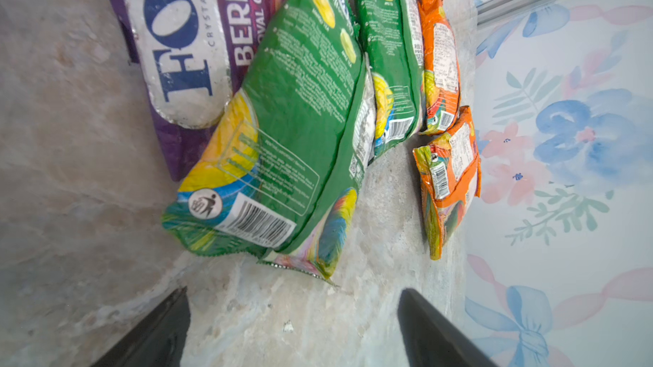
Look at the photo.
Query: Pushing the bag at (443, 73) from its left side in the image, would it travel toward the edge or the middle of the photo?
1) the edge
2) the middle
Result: 1
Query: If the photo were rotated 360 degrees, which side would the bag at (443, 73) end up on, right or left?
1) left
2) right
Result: 2
